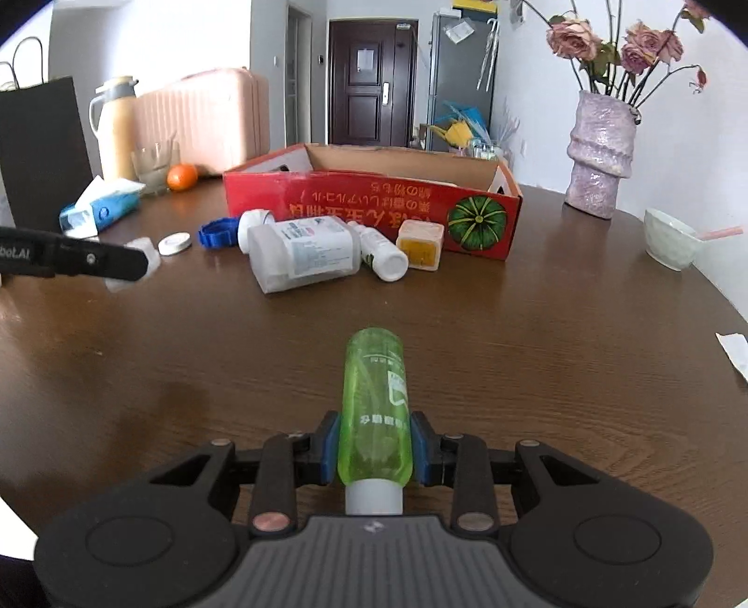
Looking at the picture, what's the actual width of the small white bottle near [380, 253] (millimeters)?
29 mm
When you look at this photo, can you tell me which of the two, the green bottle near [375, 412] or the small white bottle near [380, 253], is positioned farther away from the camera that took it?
The small white bottle is further away.
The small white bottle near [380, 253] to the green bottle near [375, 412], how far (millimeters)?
Straight line: 183 mm.
